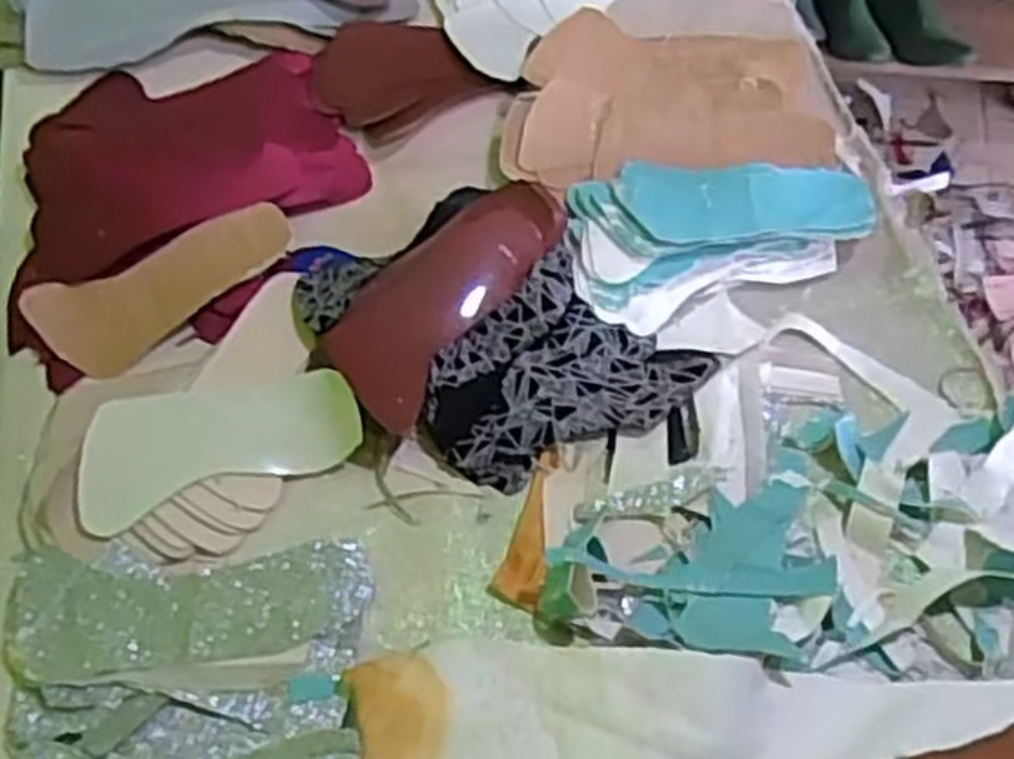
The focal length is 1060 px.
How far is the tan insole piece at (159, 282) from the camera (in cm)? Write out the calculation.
Opposite edges: (29, 325), (291, 226)
Actual span ≈ 17.8 cm
Span in pixels = √((291 − 29)² + (325 − 226)²) = 280 px
Depth = focal length × actual span / span in pixels = 1060 × 17.8 / 280 = 67.4 cm
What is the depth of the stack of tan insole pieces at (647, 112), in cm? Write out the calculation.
Opposite edges: (499, 162), (832, 128)
Actual span ≈ 23.8 cm
Span in pixels = √((832 − 499)² + (162 − 128)²) = 335 px
Depth = focal length × actual span / span in pixels = 1060 × 23.8 / 335 = 75.3 cm
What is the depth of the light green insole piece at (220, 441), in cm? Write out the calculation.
Opposite edges: (77, 479), (353, 394)
Actual span ≈ 16.5 cm
Span in pixels = √((353 − 77)² + (479 − 394)²) = 289 px
Depth = focal length × actual span / span in pixels = 1060 × 16.5 / 289 = 60.5 cm
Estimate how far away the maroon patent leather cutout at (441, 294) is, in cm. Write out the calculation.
Opposite edges: (536, 184), (364, 407)
Actual span ≈ 17.5 cm
Span in pixels = √((536 − 364)² + (407 − 184)²) = 282 px
Depth = focal length × actual span / span in pixels = 1060 × 17.5 / 282 = 65.8 cm
